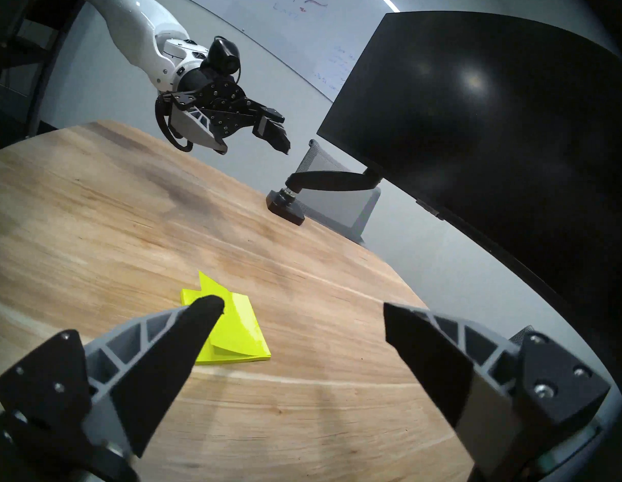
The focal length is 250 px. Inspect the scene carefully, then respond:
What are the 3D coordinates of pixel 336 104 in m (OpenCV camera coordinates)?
(0.067, -0.344, 0.602)

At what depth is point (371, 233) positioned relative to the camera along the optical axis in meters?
2.650

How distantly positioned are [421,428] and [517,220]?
0.946 ft

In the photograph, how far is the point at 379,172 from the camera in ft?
1.540

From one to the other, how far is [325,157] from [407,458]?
0.986 meters

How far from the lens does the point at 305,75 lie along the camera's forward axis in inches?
62.15

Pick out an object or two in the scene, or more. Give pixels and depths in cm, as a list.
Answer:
- monitor (491, 129): 32.1 cm

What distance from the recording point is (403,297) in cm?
69.5

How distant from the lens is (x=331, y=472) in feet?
0.566

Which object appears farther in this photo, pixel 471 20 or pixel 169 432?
pixel 471 20

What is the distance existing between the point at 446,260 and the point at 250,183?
224.0cm

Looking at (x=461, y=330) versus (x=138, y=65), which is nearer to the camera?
(x=461, y=330)

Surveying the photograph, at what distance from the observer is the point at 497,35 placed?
0.310 m

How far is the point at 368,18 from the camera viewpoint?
147.7 cm

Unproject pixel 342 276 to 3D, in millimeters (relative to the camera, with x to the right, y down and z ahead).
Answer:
(69, 76, 533)

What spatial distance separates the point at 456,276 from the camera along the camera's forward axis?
2570 millimetres

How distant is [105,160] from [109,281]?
9.37 inches
